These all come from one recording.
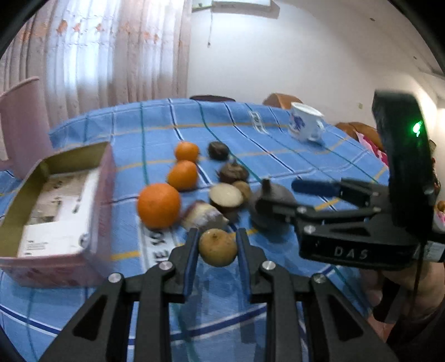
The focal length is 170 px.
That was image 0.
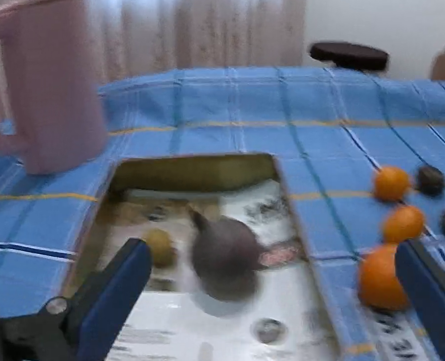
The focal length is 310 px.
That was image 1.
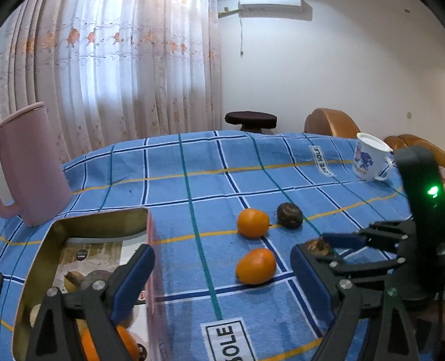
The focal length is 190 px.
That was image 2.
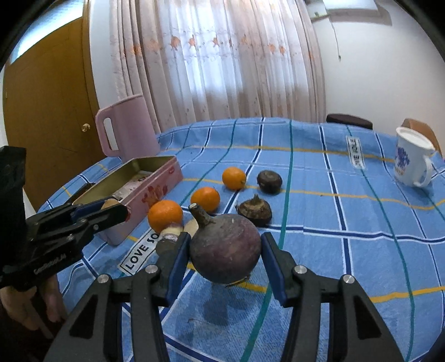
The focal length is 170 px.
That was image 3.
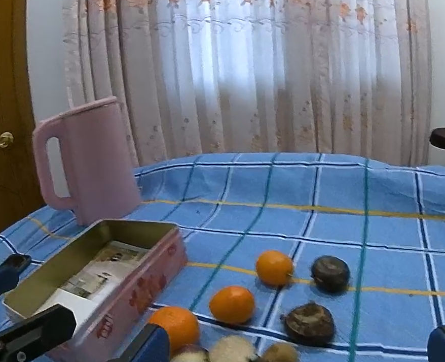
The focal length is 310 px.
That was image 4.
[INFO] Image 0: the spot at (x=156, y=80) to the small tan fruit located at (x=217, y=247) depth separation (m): 1.43
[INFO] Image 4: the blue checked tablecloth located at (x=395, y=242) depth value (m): 0.32
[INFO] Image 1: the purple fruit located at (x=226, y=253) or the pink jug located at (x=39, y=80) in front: purple fruit
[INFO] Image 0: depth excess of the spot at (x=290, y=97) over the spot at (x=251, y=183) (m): 1.11
